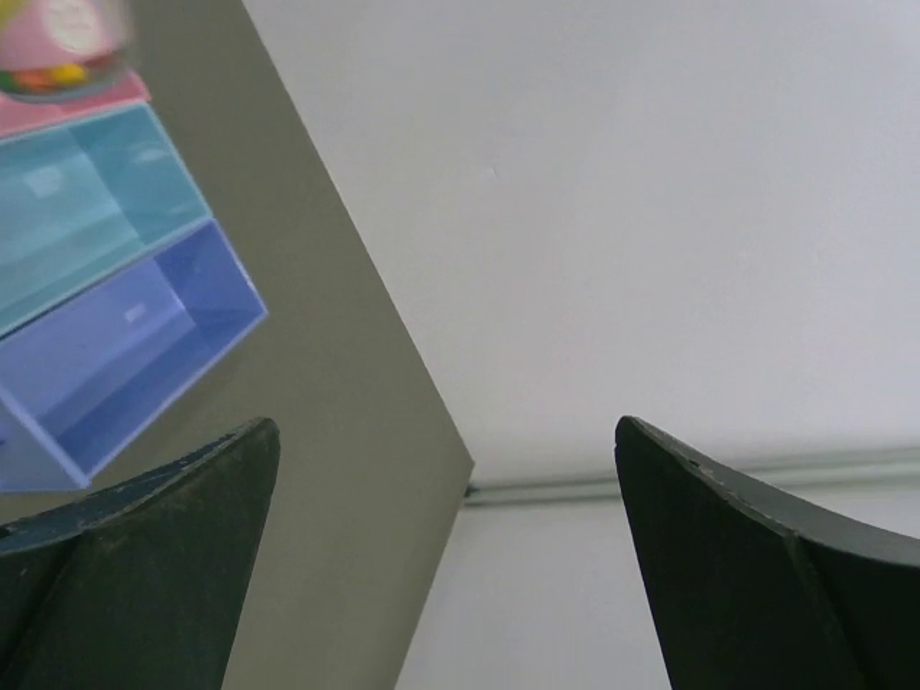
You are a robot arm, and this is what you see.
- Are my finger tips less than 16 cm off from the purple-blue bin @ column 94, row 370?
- No.
